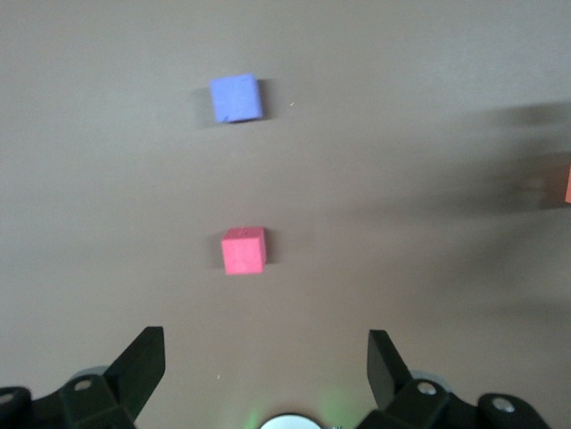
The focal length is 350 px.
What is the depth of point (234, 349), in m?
0.66
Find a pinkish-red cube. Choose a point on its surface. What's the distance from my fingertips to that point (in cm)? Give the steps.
Where the fingertips would meet: at (266, 349), depth ~ 16.4 cm
Pinkish-red cube: at (244, 248), depth ~ 54.6 cm
Ahead = object depth - fingertip depth = 54.6 - 16.4 = 38.2 cm
Right of the fingertips ~ -5.9 cm
Down from the fingertips ~ -1.4 cm
Straight-line distance = sqrt(ahead**2 + right**2 + down**2) = sqrt(38.2**2 + (-5.9)**2 + (-1.4)**2) = 38.7 cm
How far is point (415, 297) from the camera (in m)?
0.62
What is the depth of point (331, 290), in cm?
62.1
